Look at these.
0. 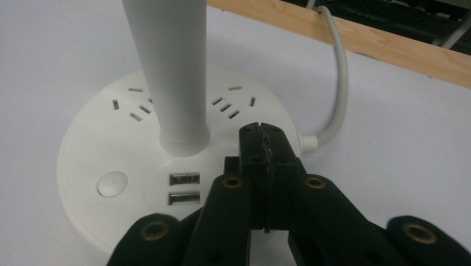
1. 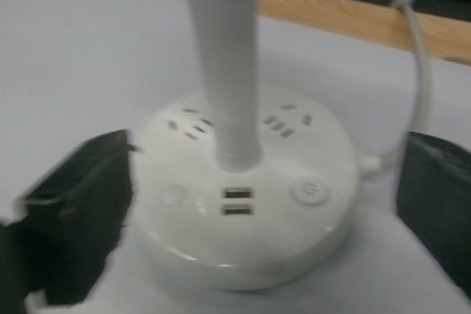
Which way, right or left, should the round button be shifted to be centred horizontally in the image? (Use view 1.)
left
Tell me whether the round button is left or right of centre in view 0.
left
